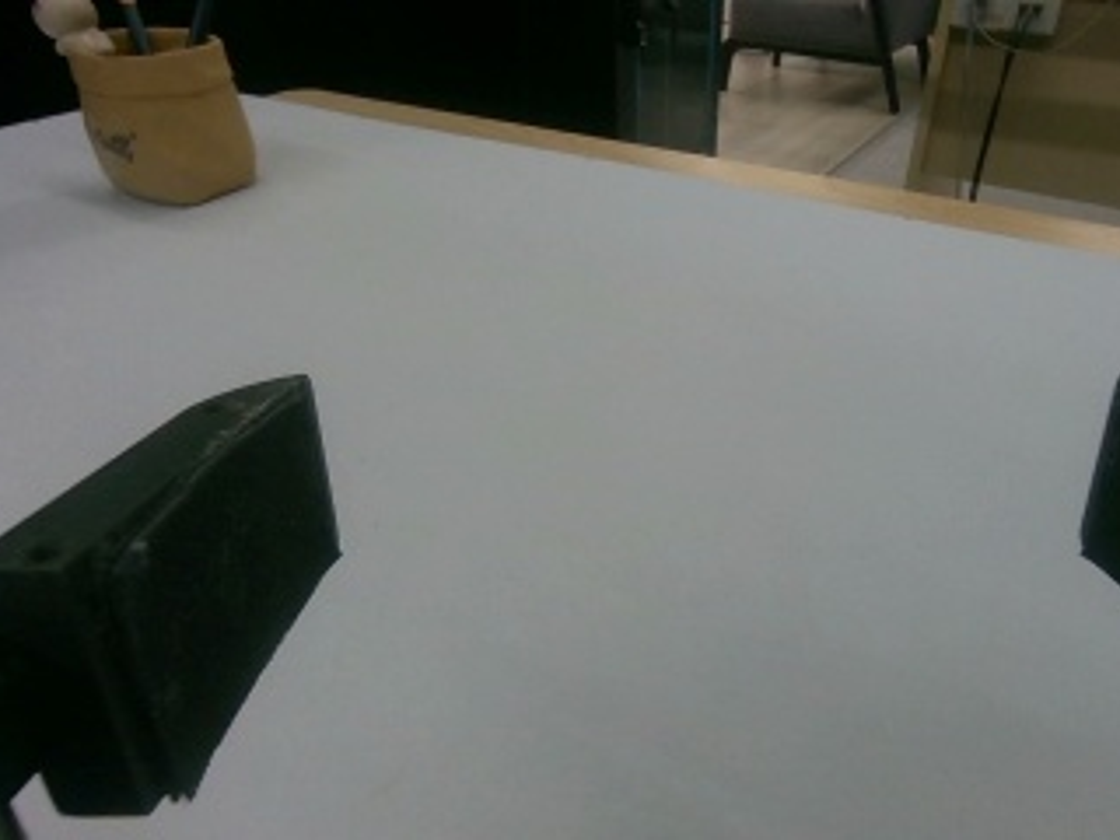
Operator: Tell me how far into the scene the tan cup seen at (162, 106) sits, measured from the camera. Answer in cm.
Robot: 38.7 cm
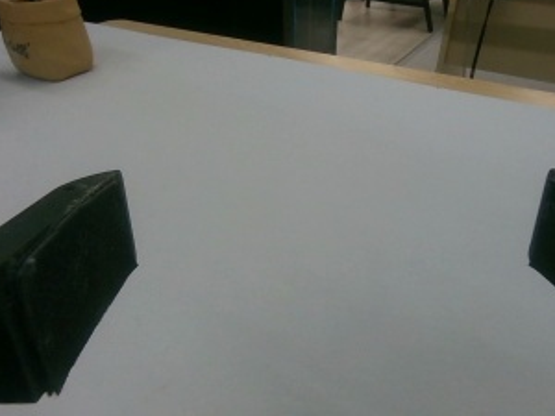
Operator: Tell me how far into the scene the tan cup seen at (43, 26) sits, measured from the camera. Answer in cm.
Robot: 38.7 cm
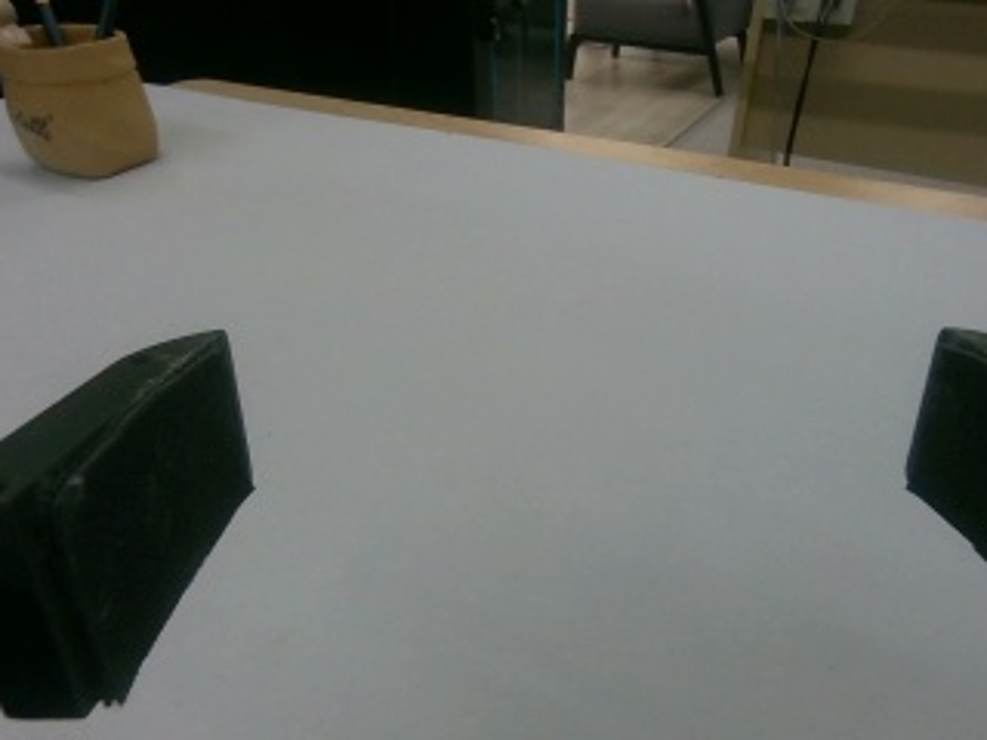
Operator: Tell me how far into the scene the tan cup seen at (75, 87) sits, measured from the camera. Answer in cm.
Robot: 39.2 cm
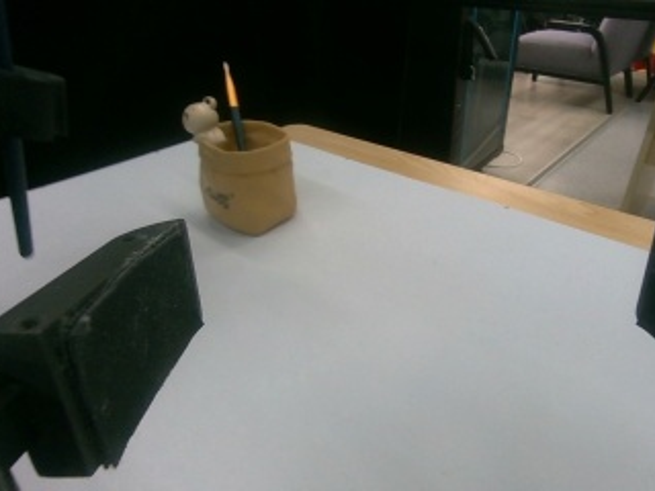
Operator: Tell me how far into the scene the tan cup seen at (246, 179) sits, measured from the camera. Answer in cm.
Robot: 35.1 cm
